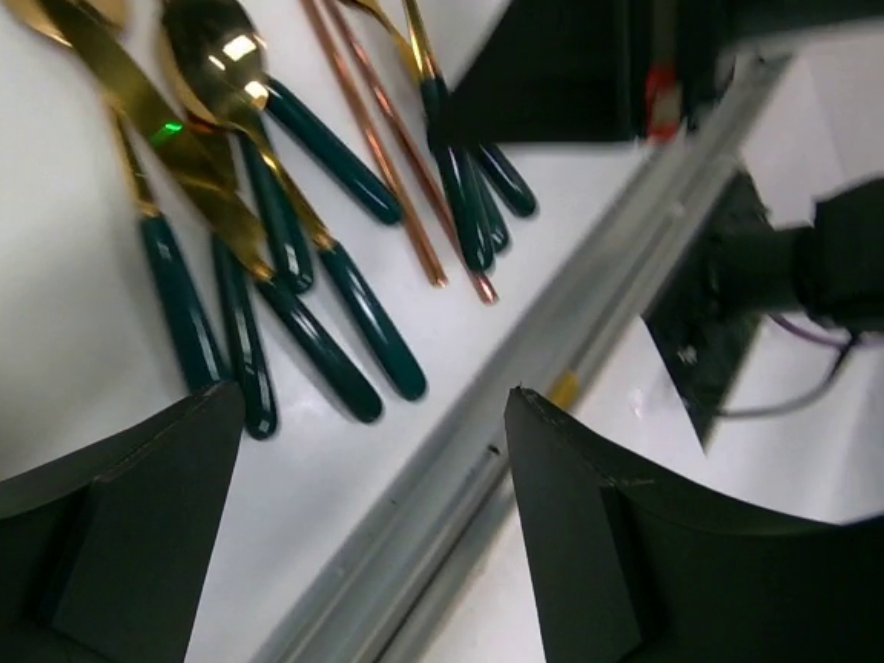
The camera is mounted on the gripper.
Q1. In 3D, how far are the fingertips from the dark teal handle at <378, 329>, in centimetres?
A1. About 10.9 cm.

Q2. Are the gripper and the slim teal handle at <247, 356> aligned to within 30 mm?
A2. No.

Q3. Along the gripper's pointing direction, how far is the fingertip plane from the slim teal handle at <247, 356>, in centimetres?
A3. About 5.3 cm.

